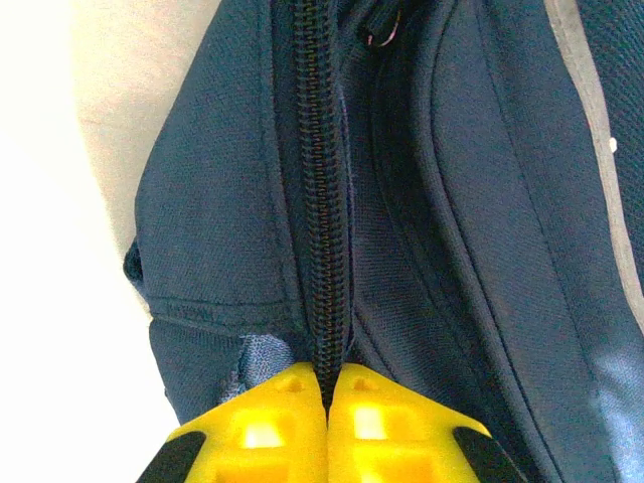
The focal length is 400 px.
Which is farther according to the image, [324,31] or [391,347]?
[391,347]

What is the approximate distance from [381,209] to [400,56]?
0.146ft

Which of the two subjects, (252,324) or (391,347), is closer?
(252,324)

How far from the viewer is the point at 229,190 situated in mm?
89

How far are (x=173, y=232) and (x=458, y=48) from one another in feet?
0.304

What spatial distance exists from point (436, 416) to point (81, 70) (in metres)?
0.129

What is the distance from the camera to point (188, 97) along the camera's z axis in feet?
0.304

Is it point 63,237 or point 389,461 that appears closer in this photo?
point 389,461

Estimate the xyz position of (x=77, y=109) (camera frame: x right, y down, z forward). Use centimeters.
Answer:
(-7.2, -3.9, 11.6)

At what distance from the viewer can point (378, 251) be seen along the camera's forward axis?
120 millimetres

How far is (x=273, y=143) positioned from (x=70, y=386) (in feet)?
0.383

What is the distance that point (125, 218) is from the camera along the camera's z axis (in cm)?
12.9

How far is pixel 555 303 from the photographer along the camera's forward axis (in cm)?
13.2

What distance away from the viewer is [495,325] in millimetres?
118

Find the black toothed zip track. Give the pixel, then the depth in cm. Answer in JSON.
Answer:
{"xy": [320, 201], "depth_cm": 8.0}

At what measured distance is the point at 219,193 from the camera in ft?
0.297

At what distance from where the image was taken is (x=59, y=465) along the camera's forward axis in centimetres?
14.0

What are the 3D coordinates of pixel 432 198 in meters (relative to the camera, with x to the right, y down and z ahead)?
(0.030, -0.012, 0.109)
